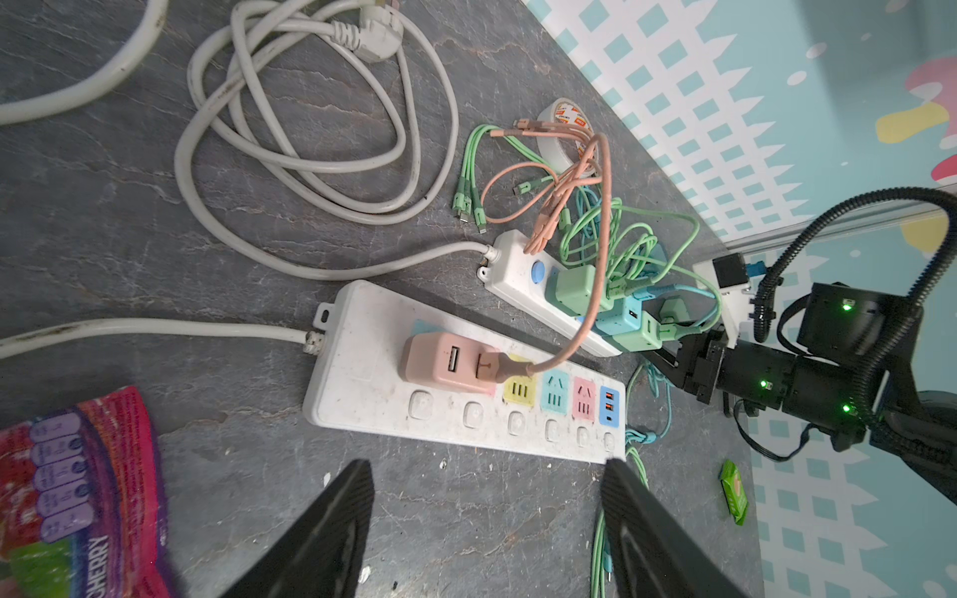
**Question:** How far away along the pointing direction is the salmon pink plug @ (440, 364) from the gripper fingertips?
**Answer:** Approx. 0.075 m.

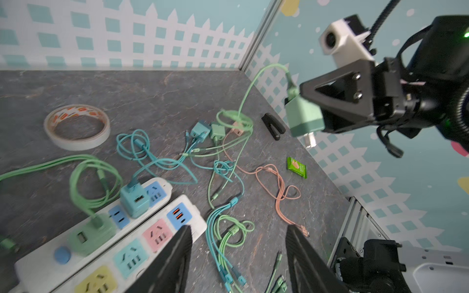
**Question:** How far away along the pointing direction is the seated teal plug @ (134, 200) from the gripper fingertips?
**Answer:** Approx. 0.115 m.

